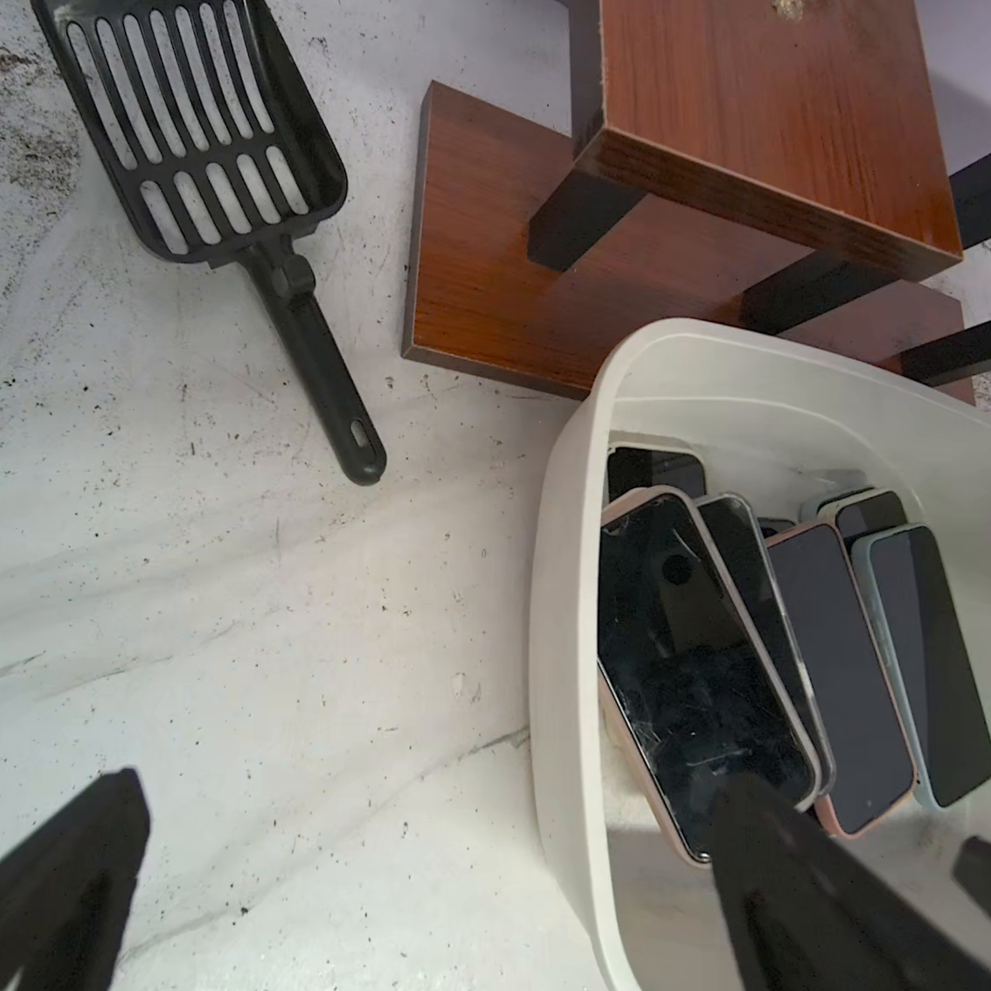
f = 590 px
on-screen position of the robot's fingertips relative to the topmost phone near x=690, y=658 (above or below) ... Below
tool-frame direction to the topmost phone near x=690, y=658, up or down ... Down
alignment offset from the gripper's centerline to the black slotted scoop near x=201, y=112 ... 111 millimetres left / 106 millimetres up
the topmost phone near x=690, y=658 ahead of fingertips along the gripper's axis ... 167 millimetres
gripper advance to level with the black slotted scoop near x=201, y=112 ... 258 millimetres
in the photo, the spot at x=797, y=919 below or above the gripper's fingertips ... Below
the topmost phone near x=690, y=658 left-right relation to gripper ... Right
